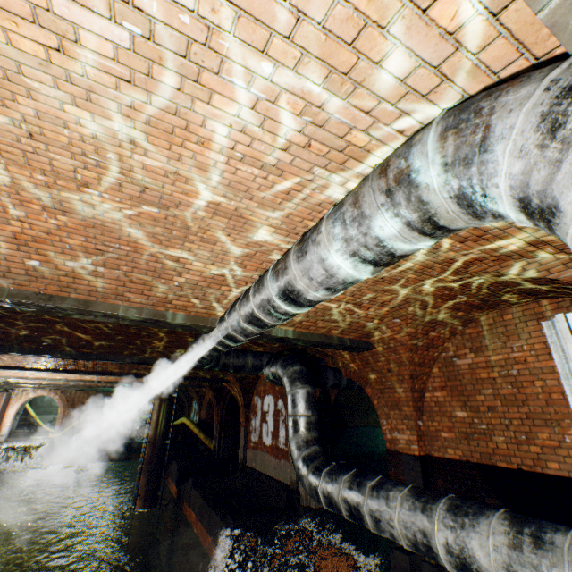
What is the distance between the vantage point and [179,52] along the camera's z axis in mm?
1354

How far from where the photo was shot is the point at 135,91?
1594 millimetres

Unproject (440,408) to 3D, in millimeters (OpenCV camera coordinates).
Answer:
(3066, 2444, 5688)

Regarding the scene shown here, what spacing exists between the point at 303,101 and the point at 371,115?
38 centimetres

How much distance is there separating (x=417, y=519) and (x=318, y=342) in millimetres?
3034

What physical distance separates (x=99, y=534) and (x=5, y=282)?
86.6ft

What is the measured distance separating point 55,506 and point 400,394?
2887 cm

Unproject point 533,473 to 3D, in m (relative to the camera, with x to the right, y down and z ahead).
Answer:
(3.68, 2.78, 4.25)

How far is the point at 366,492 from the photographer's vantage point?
11.8 feet

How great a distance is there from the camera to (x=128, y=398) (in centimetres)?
2853

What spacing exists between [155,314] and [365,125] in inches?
149

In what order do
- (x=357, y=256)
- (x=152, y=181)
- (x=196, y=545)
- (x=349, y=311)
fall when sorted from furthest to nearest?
(x=196, y=545)
(x=349, y=311)
(x=152, y=181)
(x=357, y=256)

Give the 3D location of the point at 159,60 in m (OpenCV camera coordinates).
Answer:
(-0.62, -1.11, 1.40)

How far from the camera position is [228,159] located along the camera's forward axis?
6.77ft

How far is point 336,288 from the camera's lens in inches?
94.0

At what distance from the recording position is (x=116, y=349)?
7.84m

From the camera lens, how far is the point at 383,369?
6.25 m

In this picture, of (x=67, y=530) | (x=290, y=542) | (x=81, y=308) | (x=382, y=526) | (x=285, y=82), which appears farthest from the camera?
(x=67, y=530)

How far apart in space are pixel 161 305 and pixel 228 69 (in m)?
3.46

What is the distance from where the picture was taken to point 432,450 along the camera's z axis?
5.67 metres

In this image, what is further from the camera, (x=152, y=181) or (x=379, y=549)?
(x=379, y=549)

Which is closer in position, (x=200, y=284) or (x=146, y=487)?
(x=200, y=284)

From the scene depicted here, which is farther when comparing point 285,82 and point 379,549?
point 379,549
